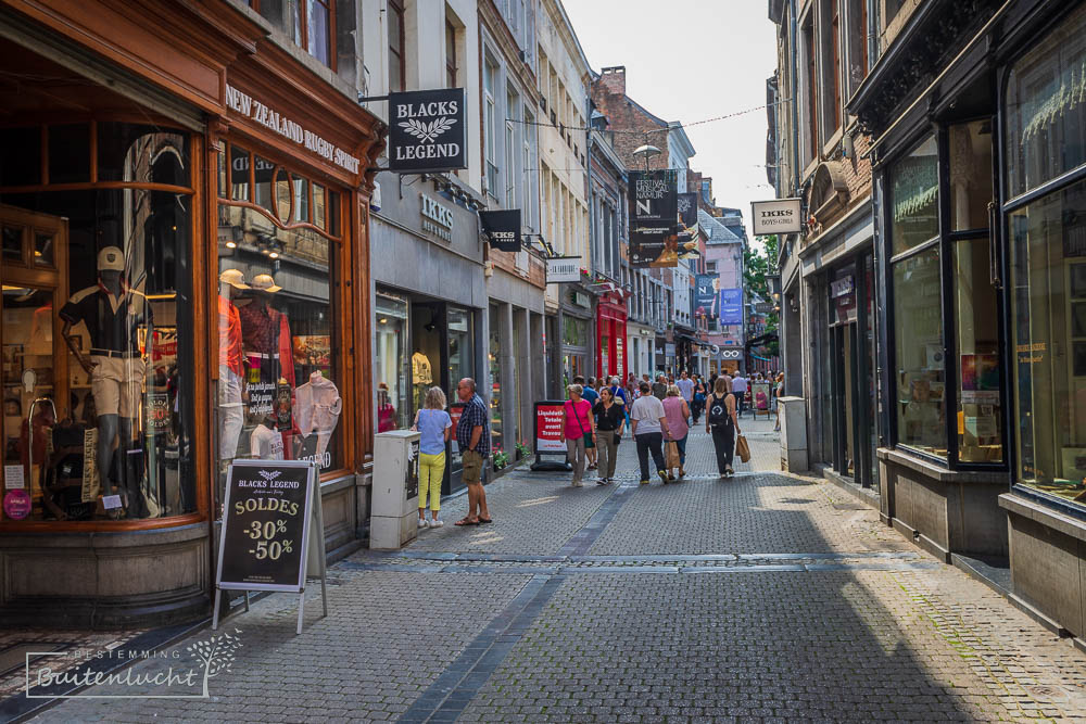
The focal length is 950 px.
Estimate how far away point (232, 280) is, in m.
8.31
